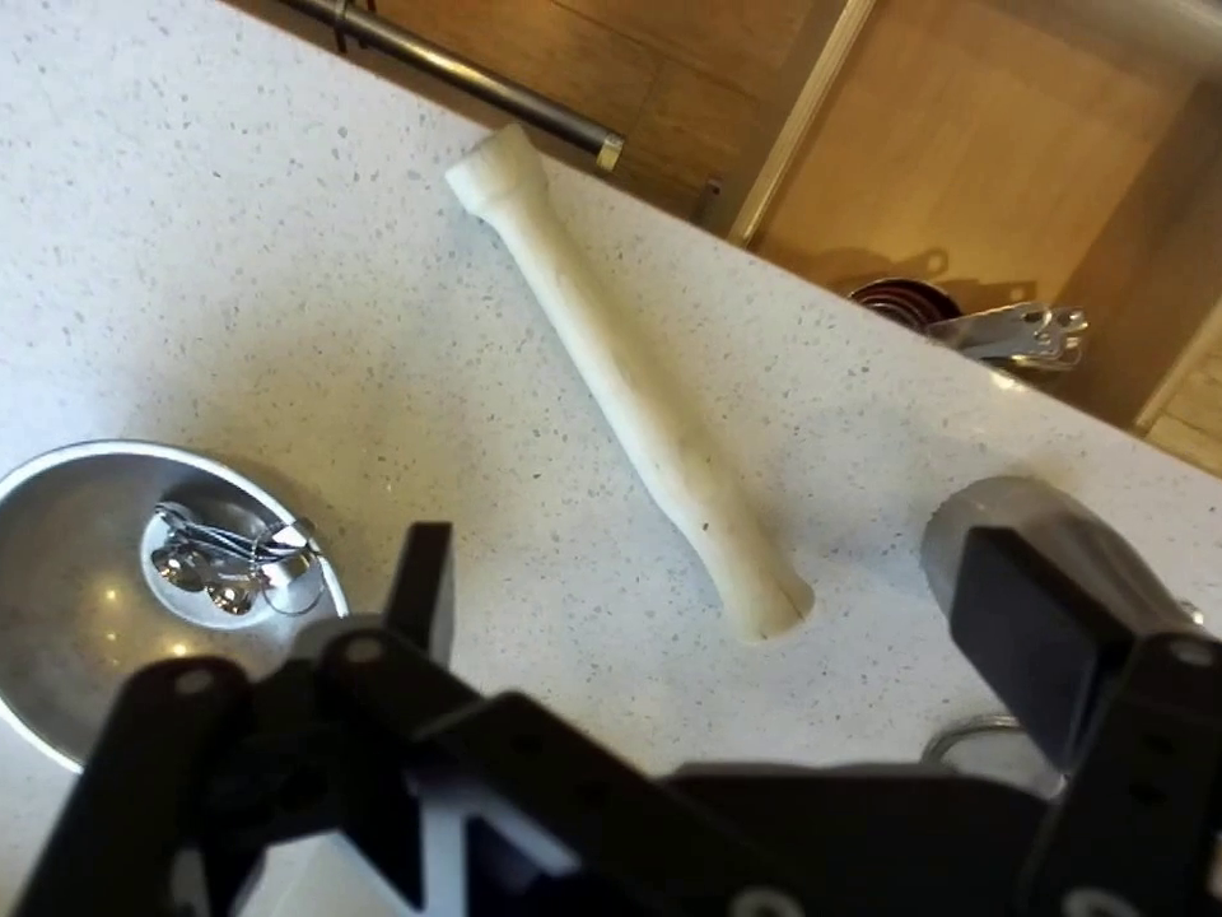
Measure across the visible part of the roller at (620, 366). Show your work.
Actual span ~ 27.8 cm
Edge pixels: (478, 144), (789, 630)
Span in pixels = sqrt((789 - 478)**2 + (630 - 144)**2) = 577 px
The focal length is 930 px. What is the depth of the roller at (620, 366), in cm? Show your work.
Depth = focal length * actual span / span in pixels = 930 * 27.8 / 577 = 44.8 cm
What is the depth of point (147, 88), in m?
0.432
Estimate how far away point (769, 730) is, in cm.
53.5
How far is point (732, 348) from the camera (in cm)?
45.8
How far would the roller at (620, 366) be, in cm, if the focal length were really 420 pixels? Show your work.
Depth = focal length * actual span / span in pixels = 420 * 27.8 / 577 = 20.2 cm
